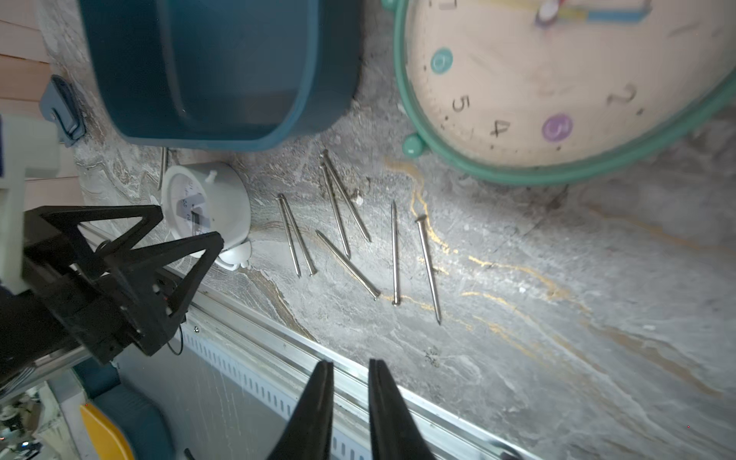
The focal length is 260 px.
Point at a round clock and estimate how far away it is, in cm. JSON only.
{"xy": [205, 203], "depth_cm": 23.6}
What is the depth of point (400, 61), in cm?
13.7
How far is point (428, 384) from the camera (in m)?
0.208
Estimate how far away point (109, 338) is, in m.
0.167
